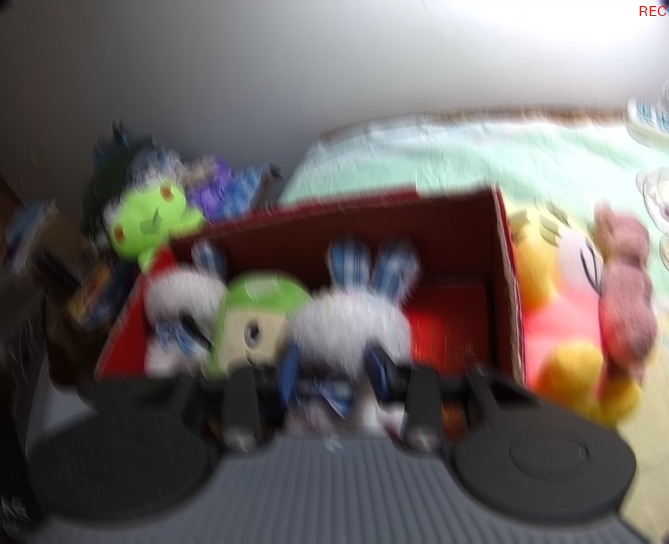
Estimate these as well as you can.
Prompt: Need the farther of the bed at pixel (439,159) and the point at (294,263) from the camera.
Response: bed at pixel (439,159)

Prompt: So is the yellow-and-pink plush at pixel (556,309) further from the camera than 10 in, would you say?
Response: nope

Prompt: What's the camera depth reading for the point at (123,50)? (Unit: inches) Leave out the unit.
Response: 19.7

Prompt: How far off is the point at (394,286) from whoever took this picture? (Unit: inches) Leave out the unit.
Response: 8.4

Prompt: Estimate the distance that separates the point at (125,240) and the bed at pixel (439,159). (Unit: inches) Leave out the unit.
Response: 18.9

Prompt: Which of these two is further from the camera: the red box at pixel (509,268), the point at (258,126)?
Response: point at (258,126)

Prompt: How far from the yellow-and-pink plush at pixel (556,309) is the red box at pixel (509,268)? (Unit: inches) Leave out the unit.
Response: 2.4

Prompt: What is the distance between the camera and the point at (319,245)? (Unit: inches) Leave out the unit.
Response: 9.5

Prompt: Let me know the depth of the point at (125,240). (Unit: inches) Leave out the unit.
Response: 15.4

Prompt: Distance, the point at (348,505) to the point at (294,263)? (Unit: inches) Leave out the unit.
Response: 9.1

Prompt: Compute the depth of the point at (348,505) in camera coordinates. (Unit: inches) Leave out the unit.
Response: 1.6

